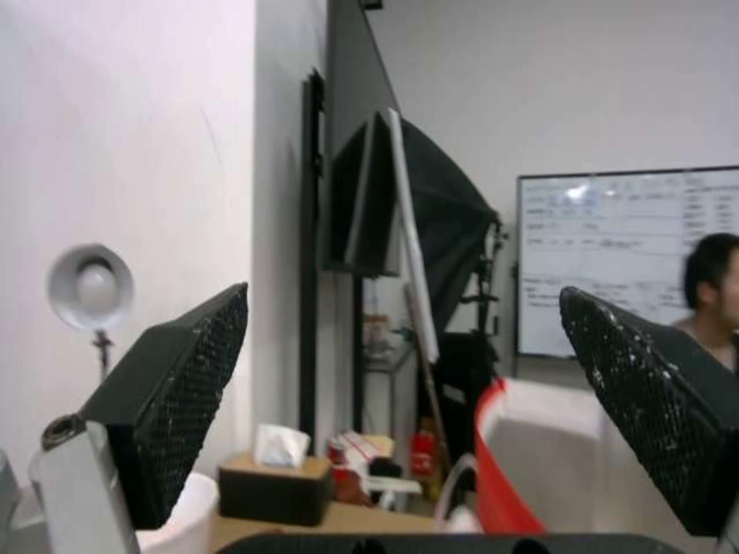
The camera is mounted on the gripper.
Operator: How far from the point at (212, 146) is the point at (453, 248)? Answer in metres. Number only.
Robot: 0.84
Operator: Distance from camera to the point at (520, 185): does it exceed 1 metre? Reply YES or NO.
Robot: YES
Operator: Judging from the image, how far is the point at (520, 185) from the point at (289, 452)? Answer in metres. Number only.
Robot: 2.08
